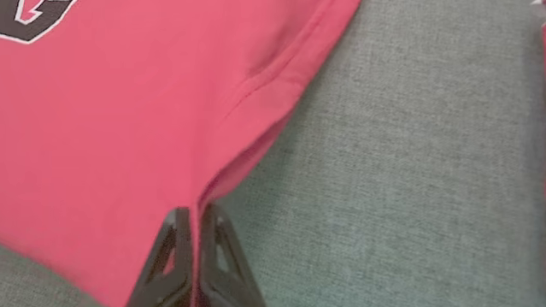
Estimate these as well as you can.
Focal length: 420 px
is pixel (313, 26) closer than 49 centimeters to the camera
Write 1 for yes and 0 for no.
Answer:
1
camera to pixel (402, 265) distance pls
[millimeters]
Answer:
approximately 168 millimeters
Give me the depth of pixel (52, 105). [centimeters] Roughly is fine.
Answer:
approximately 18 centimeters
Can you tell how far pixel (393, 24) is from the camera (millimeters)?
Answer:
approximately 226 millimeters
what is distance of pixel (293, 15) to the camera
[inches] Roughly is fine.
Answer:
approximately 8 inches
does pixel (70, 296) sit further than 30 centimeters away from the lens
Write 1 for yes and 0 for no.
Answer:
0
